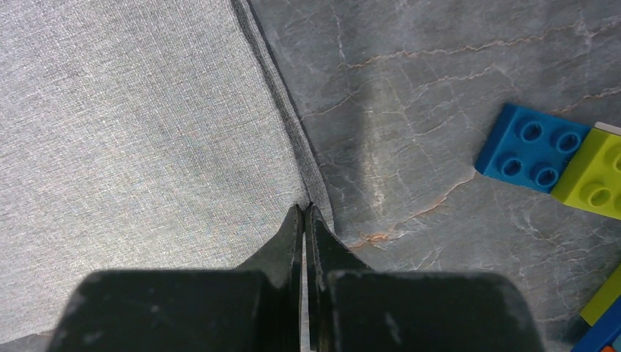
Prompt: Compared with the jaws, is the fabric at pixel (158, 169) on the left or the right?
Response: Left.

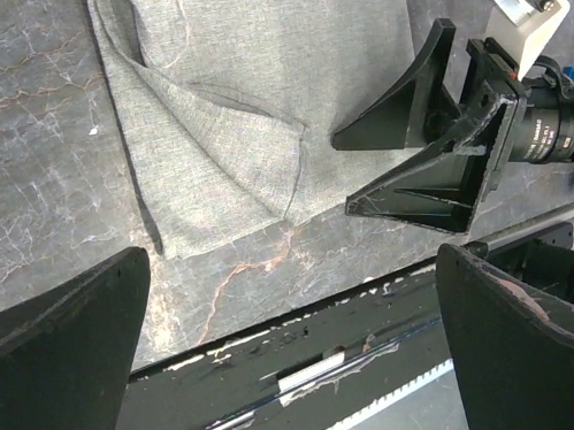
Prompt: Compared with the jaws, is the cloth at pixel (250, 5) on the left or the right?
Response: Left.

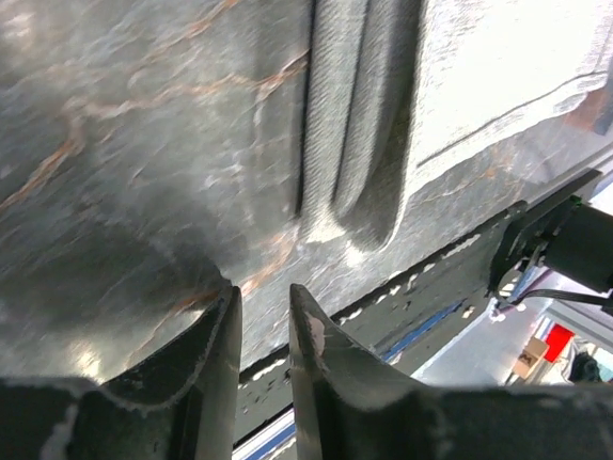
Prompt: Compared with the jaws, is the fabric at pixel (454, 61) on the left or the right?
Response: Right.

